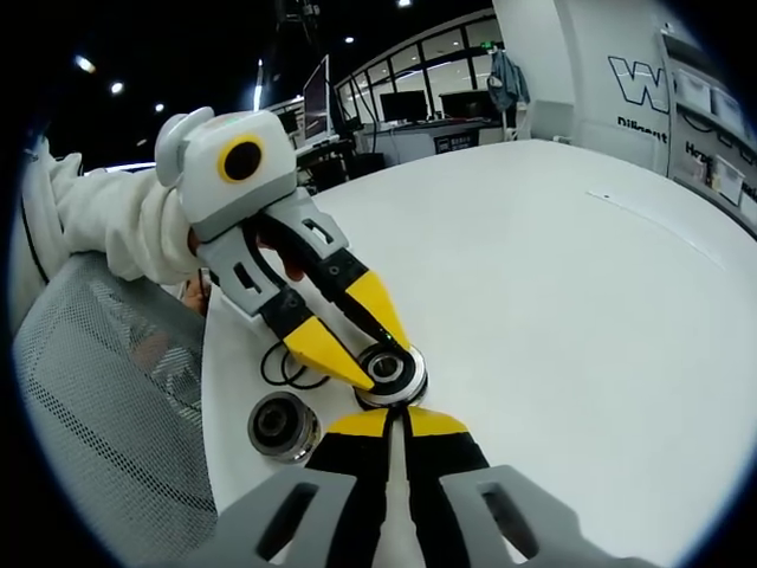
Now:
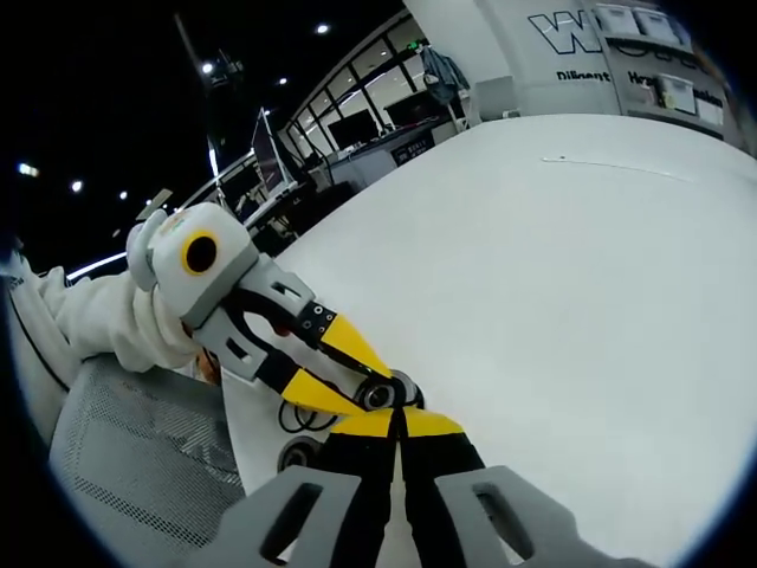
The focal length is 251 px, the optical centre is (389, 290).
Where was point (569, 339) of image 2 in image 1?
[584, 366]
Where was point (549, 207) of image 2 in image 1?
[587, 237]
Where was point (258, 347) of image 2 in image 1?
[270, 280]
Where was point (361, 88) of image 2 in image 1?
[423, 69]
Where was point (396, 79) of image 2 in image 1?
[460, 72]
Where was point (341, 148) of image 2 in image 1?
[386, 120]
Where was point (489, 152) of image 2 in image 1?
[536, 167]
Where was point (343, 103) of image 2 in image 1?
[401, 78]
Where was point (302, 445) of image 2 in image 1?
[283, 402]
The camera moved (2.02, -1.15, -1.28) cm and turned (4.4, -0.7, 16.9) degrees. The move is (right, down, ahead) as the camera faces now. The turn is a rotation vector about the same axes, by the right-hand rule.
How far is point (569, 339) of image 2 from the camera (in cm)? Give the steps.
Same point in image 1: (584, 366)
Lens distortion: too large to triangulate
Depth by eye ~ 12.3 cm
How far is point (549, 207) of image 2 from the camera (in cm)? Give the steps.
Same point in image 1: (587, 237)
Lens distortion: too large to triangulate
Depth by eye ~ 22.7 cm
